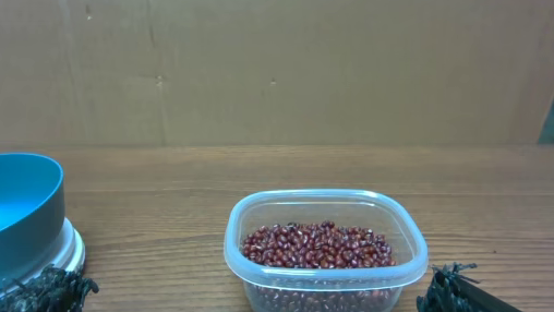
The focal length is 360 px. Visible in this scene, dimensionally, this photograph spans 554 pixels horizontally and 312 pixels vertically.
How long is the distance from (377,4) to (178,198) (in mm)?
413

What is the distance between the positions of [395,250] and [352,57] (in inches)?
14.08

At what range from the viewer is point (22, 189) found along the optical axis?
0.354 meters

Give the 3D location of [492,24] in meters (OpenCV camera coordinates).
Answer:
(0.333, -0.204, 0.566)

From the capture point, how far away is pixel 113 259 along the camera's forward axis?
363 mm

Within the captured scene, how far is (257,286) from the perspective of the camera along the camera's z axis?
0.256m

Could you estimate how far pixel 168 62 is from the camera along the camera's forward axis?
573 millimetres

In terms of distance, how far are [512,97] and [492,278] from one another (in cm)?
39.3

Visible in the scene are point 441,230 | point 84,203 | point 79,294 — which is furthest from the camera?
point 84,203

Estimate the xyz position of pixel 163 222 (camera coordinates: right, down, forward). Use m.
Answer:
(-0.139, 0.080, 0.422)

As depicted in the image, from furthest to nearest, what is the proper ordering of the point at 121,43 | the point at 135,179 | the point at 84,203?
1. the point at 121,43
2. the point at 135,179
3. the point at 84,203

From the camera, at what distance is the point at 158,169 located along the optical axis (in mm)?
547

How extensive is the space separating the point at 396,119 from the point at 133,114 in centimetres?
45.7

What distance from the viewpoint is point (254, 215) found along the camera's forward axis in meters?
0.341

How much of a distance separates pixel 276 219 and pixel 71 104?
458 millimetres

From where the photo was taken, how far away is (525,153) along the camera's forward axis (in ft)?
1.993

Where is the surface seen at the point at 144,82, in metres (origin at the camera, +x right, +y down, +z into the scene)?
(-0.223, -0.124, 0.584)

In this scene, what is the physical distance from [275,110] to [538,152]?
0.444 metres

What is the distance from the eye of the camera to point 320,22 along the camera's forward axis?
55.6 cm

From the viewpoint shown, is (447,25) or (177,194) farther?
(447,25)

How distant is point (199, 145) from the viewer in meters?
0.631

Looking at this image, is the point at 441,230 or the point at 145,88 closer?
the point at 441,230

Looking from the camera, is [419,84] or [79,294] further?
[419,84]
